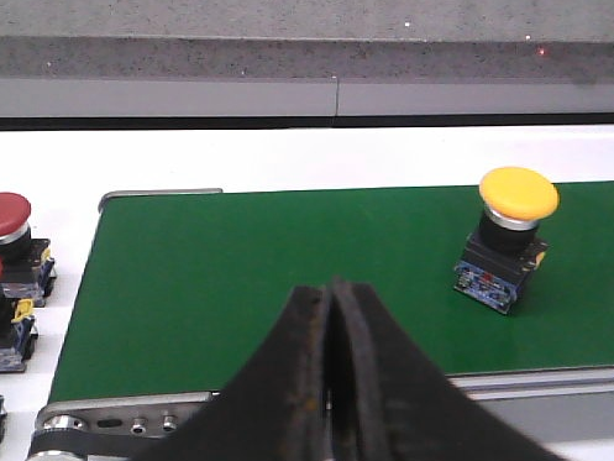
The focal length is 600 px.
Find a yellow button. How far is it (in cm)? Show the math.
Pixel: (517, 193)
Edges: (479, 186), (557, 199)
Size in pixels = √((557 - 479)² + (199 - 186)²) = 79 px
True size ≈ 3.8 cm
Depth = focal length × true size / size in pixels = 600 × 3.8 / 79 = 28.9 cm
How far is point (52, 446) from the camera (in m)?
0.266
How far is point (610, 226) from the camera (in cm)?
39.6
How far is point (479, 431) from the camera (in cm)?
6.7
